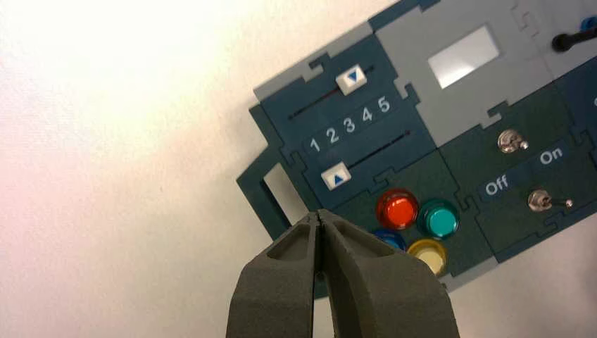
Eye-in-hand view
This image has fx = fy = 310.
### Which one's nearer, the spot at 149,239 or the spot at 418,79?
the spot at 418,79

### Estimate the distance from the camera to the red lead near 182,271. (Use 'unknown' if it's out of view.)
unknown

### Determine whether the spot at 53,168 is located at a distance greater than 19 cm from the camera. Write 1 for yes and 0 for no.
1

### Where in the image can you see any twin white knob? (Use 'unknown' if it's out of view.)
351,79

